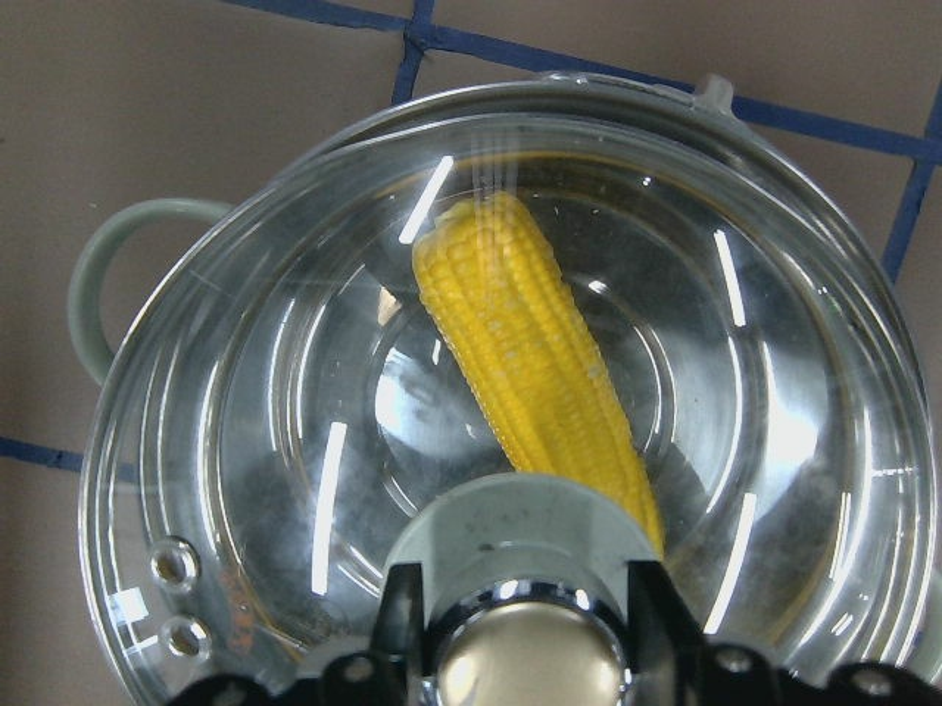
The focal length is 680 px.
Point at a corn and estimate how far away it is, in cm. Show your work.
Position in the image: (495, 294)
Edge pixels: (484, 415), (601, 356)
Span in pixels = √((601 - 484)² + (415 - 356)²) = 131 px
Real span ≈ 4.9 cm
Depth = focal length × real span / span in pixels = 680 × 4.9 / 131 = 25.4 cm
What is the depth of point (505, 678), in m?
0.137
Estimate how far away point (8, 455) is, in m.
0.348
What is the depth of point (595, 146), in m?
0.197
